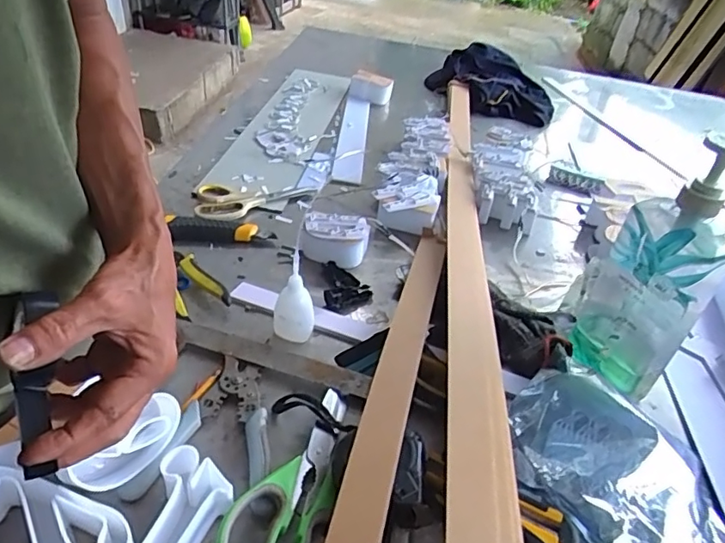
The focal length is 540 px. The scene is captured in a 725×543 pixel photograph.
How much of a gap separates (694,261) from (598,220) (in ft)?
1.224

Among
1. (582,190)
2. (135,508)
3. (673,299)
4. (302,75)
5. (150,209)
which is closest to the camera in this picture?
(150,209)

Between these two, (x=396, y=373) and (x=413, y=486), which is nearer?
(x=413, y=486)

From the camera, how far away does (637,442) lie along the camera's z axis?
50.1 centimetres

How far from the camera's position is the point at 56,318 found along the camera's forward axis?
0.315 meters

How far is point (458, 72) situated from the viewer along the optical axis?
1.244 m

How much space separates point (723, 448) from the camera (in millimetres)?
589

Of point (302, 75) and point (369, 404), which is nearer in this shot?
point (369, 404)

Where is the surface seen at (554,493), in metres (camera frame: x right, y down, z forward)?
(0.162, 0.188, 0.460)

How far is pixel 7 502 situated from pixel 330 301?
14.14 inches

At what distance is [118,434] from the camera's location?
354 mm

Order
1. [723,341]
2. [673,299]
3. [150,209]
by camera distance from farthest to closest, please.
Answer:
[723,341] > [673,299] > [150,209]

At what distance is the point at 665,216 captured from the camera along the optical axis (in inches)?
19.15

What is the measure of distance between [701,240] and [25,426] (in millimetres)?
541

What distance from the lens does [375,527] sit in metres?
0.396

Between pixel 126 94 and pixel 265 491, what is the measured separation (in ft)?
1.088

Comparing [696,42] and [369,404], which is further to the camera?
[696,42]

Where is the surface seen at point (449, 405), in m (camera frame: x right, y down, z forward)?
(0.078, 0.120, 0.484)

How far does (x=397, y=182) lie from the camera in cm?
82.5

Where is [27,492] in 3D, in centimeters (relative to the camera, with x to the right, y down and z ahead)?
(-24.6, 16.2, 39.9)

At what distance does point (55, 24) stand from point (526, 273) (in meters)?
0.622

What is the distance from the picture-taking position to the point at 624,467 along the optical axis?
0.489m

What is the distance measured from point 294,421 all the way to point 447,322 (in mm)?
190
